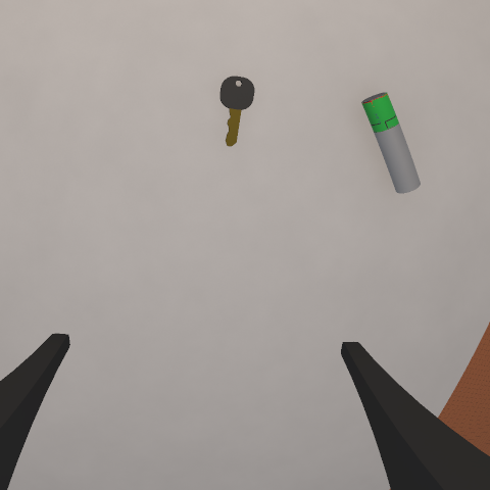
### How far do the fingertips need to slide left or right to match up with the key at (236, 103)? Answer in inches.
Right: 0.6 in

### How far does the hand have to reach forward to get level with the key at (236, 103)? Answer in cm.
Roughly 12.6 cm

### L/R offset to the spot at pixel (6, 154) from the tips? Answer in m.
Left: 0.128 m

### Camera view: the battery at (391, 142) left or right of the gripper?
Right

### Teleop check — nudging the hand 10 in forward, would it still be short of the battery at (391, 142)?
Nope

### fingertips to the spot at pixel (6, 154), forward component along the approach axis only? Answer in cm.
Roughly 11.6 cm

